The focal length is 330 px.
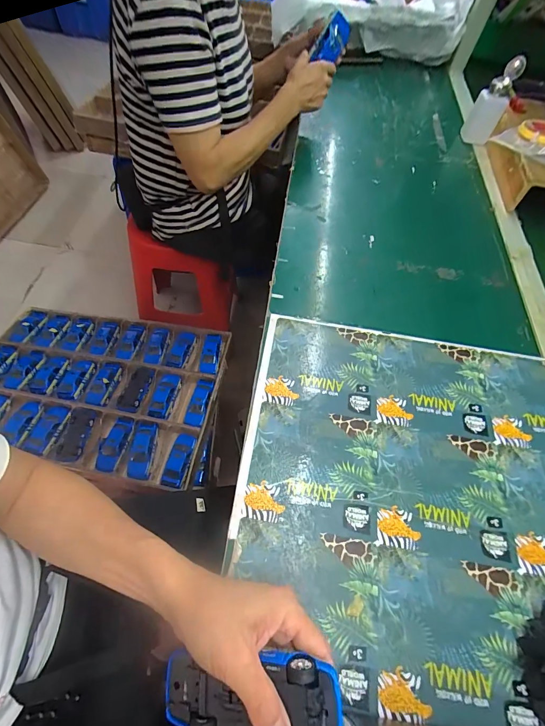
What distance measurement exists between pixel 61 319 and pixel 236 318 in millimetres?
721

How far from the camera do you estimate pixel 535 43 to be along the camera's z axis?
1064mm

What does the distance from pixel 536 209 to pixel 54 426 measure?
1113 millimetres

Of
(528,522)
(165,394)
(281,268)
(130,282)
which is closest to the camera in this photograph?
(528,522)

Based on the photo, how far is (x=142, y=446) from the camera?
730mm

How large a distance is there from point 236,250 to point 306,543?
83.3 cm

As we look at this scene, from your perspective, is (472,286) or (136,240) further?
(136,240)

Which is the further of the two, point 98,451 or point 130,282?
point 130,282

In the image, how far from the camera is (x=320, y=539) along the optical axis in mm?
331

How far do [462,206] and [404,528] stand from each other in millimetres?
608

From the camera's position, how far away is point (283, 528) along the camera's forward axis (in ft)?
1.09

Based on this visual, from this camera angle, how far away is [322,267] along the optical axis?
557 mm

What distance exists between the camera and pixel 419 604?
1.008ft

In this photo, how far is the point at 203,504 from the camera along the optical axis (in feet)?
1.76

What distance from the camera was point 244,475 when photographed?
357mm

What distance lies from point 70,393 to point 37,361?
183 mm

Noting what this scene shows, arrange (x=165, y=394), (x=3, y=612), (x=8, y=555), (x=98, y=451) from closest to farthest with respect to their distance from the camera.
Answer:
(x=3, y=612), (x=8, y=555), (x=98, y=451), (x=165, y=394)

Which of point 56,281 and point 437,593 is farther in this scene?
point 56,281

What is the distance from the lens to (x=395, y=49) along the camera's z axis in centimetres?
98.5

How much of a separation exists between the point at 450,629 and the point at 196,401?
0.65 metres

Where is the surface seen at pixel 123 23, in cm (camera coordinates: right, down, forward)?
(-29.2, -64.4, 68.1)

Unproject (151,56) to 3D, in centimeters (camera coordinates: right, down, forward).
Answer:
(-20.6, -50.5, 59.0)

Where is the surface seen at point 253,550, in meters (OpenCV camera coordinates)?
(-0.021, 0.193, 0.318)
